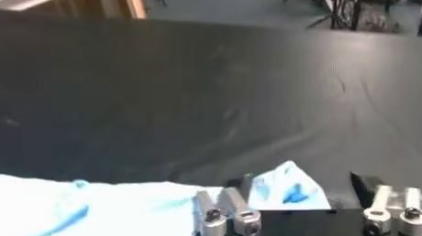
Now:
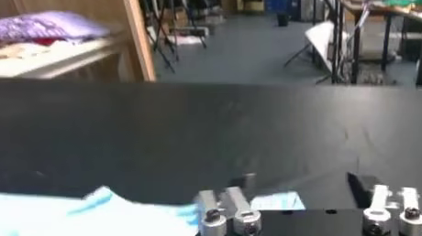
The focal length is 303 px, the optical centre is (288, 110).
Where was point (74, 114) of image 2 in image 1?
[50, 55]
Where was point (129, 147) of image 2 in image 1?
[110, 94]
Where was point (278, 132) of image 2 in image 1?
[270, 82]
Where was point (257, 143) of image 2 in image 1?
[247, 93]
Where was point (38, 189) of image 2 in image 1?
[11, 139]
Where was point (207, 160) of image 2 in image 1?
[193, 111]
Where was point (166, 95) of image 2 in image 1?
[151, 35]
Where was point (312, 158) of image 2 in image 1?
[305, 113]
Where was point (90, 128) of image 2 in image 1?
[67, 71]
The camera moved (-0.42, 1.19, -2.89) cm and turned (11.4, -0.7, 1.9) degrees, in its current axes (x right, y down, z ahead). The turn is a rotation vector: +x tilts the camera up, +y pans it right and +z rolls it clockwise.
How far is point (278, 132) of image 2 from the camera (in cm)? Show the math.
Same point in image 1: (270, 82)
Lens distortion: small
Corrected for the turn = (270, 82) rotated by (-11.4, 0.7, -1.9) degrees = (274, 143)
Disparity in y = 143 - 132 = 11 px
Pixels from centre = 143 - 110 = 33 px
Depth = (focal length · move down - pixels from centre · move ahead) / disparity = (303 · 1.19 - 33 · (-2.89)) / 11 = (360.57 - (-95.37)) / 11 = 455.94 / 11 = 41.4 cm
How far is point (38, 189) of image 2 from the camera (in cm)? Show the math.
Same point in image 1: (11, 139)
Lens distortion: small
Corrected for the turn = (11, 139) rotated by (-11.4, 0.7, -1.9) degrees = (8, 211)
Disparity in x = 8 - 38 = -30 px
Pixels from centre = 8 - 288 = -280 px
Depth = (focal length · move right - pixels from centre · move ahead) / disparity = (303 · (-0.42) - (-280) · (-2.89)) / (-30) = (-127.26 - 809.2) / (-30) = -936.46 / (-30) = 31.2 cm
